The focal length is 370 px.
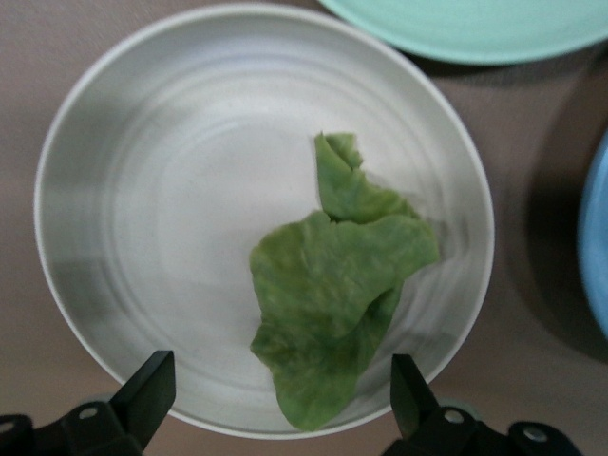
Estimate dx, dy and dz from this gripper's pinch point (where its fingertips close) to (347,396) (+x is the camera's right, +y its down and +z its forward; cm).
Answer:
(3.0, 1.7, 1.2)

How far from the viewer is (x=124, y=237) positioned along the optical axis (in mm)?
182

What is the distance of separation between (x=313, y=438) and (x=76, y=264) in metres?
0.17

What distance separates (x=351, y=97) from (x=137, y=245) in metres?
0.12

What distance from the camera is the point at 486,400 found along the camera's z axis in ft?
0.68

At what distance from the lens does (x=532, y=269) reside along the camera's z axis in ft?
0.59

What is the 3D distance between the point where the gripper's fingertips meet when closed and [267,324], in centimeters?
3.1

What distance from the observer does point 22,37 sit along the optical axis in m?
0.16

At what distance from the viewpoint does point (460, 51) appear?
12.8 centimetres

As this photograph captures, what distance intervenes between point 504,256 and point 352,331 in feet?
0.28

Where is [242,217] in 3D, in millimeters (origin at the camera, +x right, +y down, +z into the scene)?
(-31, -7, 178)

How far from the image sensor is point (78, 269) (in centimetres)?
17.5

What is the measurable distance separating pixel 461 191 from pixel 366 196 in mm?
39

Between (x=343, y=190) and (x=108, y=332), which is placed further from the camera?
(x=108, y=332)

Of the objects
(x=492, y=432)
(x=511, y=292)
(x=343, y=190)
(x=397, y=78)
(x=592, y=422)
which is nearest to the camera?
(x=492, y=432)

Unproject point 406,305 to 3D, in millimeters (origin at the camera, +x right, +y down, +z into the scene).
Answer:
(49, 36, 181)

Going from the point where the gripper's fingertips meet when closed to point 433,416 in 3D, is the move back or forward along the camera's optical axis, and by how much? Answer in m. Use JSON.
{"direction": "back", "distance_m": 0.058}

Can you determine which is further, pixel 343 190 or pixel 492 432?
pixel 343 190

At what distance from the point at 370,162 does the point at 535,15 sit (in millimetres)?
81

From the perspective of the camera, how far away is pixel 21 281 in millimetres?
200

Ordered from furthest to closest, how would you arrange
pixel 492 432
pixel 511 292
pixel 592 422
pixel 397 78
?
pixel 592 422, pixel 511 292, pixel 397 78, pixel 492 432

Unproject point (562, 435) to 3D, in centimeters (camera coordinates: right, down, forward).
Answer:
(6.8, 5.4, 9.7)

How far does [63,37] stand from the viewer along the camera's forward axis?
160 mm

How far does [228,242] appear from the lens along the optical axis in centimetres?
18.2

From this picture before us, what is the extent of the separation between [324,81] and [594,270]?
0.14 metres

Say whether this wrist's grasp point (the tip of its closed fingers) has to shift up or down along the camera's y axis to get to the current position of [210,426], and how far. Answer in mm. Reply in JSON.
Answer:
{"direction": "down", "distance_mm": 38}

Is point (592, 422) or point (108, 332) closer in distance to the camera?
point (108, 332)
